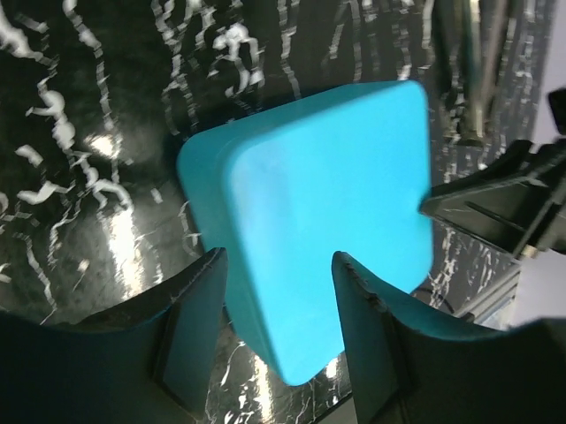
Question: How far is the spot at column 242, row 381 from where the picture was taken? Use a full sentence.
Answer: From the viewpoint of this photo, the spot at column 242, row 381 is 12.0 in away.

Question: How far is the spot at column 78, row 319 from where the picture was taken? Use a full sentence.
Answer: From the viewpoint of this photo, the spot at column 78, row 319 is 8.2 in away.

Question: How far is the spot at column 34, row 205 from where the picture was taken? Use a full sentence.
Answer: From the viewpoint of this photo, the spot at column 34, row 205 is 7.2 in away.

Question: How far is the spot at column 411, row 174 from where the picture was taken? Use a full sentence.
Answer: From the viewpoint of this photo, the spot at column 411, row 174 is 10.7 in away.

